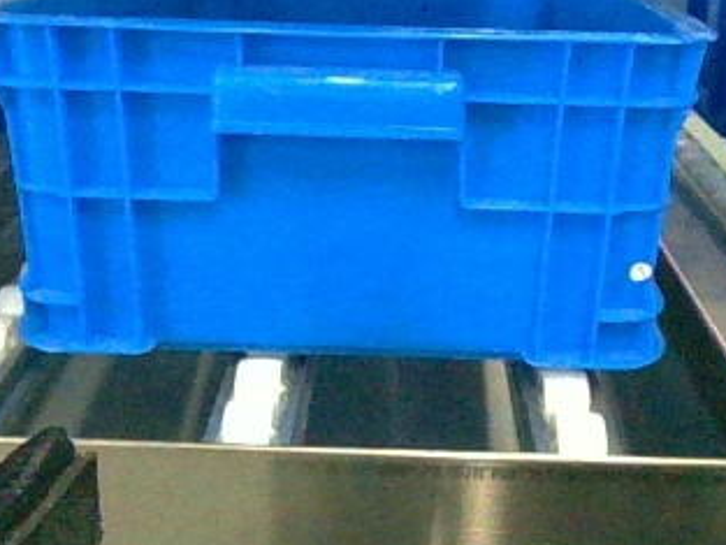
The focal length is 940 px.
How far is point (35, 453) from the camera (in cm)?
9.6
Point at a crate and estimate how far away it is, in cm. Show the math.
Pixel: (411, 161)
Endpoints: (9, 138), (672, 156)
Apparent size = sqrt((672 - 9)**2 + (156 - 138)**2) = 663 px
Real size ~ 29.0 cm
Distance = focal length * real size / apparent size = 940 * 29.0 / 663 = 41.1 cm
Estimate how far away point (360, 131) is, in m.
0.383
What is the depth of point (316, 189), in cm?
41.2
